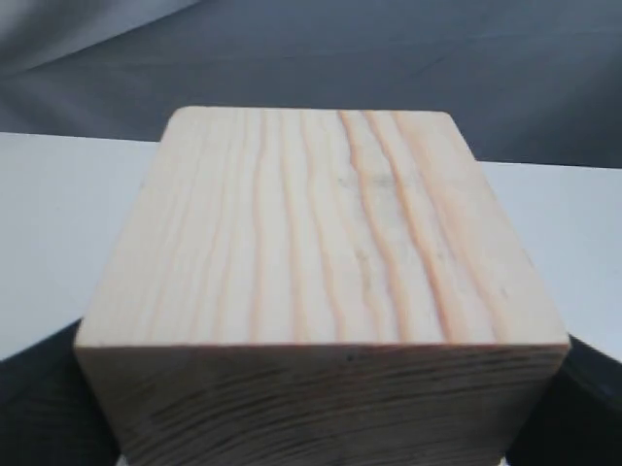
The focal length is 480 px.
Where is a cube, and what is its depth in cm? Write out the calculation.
Pixel: (321, 296)
Edge pixels: (98, 286), (543, 286)
Size in the image = 543 - 98 = 445 px
Real size: about 6.7 cm
Distance = focal length * real size / size in the image = 480 * 6.7 / 445 = 7.2 cm
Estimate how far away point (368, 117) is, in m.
0.11
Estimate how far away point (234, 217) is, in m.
0.08
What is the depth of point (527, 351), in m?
0.07
